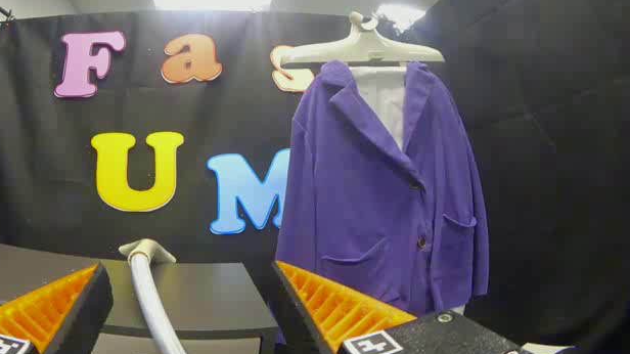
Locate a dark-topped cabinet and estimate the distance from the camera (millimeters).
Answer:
(16, 276), 327 millimeters

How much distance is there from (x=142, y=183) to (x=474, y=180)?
3.058 feet

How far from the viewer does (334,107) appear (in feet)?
1.953

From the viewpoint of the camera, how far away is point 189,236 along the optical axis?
99.9cm

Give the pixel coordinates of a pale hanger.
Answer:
[362, 47]

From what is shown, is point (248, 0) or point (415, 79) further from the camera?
point (248, 0)

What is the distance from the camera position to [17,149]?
0.738 m

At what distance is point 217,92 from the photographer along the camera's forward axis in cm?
113.2

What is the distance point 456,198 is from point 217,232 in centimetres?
73.7

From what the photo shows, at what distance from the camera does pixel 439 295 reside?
1.798 ft

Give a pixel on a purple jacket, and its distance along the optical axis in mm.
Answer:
(385, 194), 593 mm

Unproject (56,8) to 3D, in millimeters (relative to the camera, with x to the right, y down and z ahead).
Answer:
(-1843, -1448, 1639)

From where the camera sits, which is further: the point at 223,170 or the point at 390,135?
the point at 223,170

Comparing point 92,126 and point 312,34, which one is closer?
point 92,126

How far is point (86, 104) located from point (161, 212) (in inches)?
19.70

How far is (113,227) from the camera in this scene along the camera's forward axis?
894 millimetres

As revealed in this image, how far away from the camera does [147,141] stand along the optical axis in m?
0.994

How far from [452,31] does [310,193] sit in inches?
40.05

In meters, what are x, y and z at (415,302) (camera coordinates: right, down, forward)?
(0.203, 0.257, 0.553)

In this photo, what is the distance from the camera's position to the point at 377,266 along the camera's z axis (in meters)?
0.570
